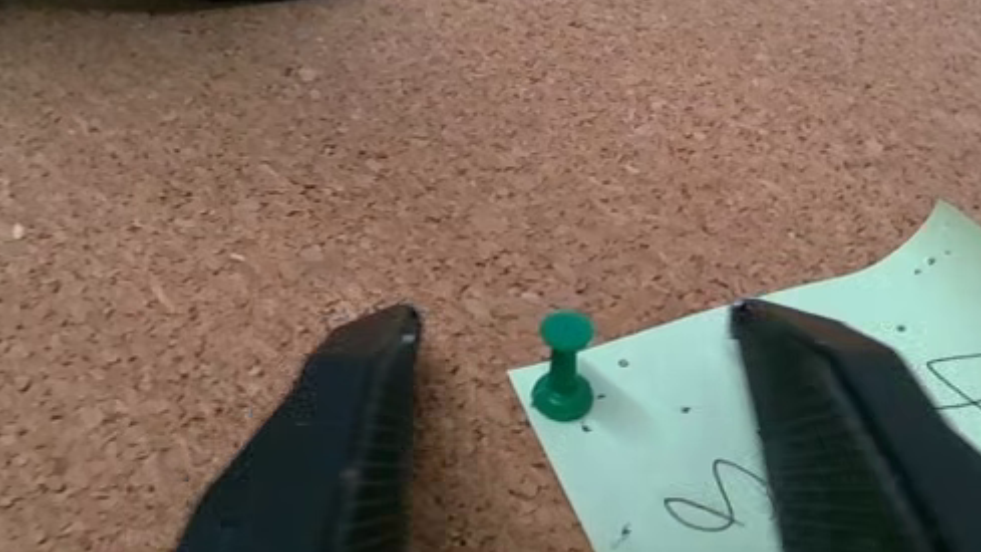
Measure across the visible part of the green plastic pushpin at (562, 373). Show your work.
True size ~ 1.4 cm
Opposite edges: (562, 312), (562, 420)
Size in the image = 420 - 312 = 108 px
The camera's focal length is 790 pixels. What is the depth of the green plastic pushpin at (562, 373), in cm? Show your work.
Distance = focal length * true size / size in the image = 790 * 1.4 / 108 = 10.2 cm
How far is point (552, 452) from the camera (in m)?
0.10
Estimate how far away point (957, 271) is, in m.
0.12
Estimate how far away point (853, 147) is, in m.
0.14
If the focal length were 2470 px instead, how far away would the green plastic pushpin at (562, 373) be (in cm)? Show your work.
Distance = focal length * true size / size in the image = 2470 * 1.4 / 108 = 32.0 cm
